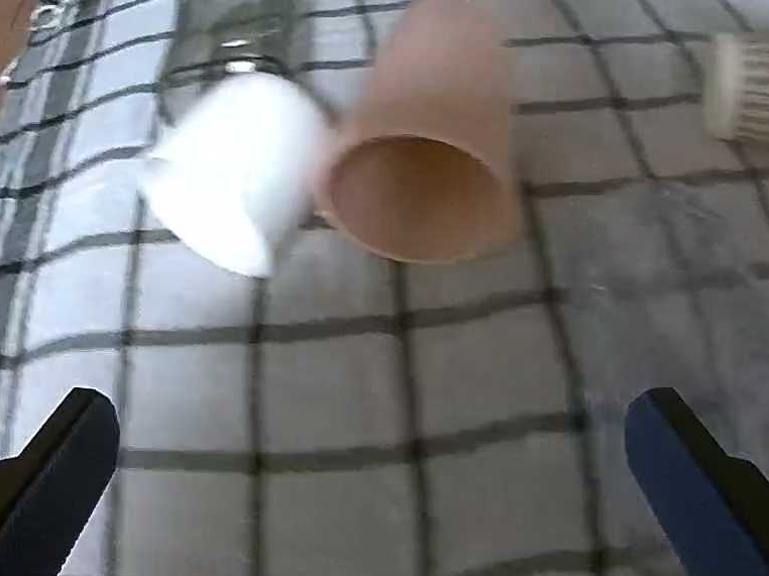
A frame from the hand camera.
> How long is the pink cup at (415, 176), as best you can tell?
A: 5.9 centimeters
B: 10.9 centimeters
B: 10.9 centimeters
> Does the pink cup at (415, 176) stretch wider than 14 centimeters?
A: No
B: Yes
A: No
> From this photo, how wide is the white cup at (224, 181)?
A: 9.4 centimeters
B: 14.9 centimeters
C: 6.0 centimeters
C: 6.0 centimeters
> How far from the camera would you say the pink cup at (415, 176) is?
A: 34.8 centimeters
B: 24.8 centimeters
B: 24.8 centimeters
